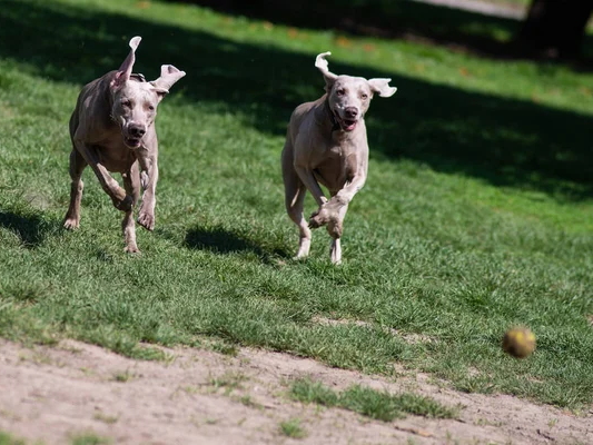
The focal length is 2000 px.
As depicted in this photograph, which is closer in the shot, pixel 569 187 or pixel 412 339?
pixel 412 339

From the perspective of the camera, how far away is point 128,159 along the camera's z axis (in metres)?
16.1

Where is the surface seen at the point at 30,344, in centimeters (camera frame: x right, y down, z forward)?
(-153, 70, 1147)

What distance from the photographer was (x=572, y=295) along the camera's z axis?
19921 mm

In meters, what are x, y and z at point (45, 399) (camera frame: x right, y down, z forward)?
(-1.26, 0.89, 9.98)

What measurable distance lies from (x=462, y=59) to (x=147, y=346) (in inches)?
1508

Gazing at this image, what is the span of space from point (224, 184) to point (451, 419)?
36.0ft

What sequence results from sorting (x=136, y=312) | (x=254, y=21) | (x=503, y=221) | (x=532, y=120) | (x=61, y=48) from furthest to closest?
(x=254, y=21), (x=532, y=120), (x=61, y=48), (x=503, y=221), (x=136, y=312)

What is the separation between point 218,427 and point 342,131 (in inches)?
292

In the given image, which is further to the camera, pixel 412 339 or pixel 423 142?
pixel 423 142

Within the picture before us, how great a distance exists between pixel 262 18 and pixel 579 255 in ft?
82.6

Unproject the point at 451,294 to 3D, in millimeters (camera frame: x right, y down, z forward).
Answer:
(1400, 649, 18086)

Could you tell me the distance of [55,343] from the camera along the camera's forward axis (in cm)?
1170

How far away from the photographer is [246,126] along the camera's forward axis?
1153 inches

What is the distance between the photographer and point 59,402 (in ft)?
32.8

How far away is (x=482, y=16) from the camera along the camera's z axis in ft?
208

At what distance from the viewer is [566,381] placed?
14.7 meters

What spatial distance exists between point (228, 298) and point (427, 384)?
211 centimetres

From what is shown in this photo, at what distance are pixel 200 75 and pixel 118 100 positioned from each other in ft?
62.8

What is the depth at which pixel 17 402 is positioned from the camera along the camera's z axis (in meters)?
9.77

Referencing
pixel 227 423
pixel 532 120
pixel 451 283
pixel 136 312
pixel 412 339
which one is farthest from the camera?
pixel 532 120

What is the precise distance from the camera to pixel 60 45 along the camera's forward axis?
32.8 meters
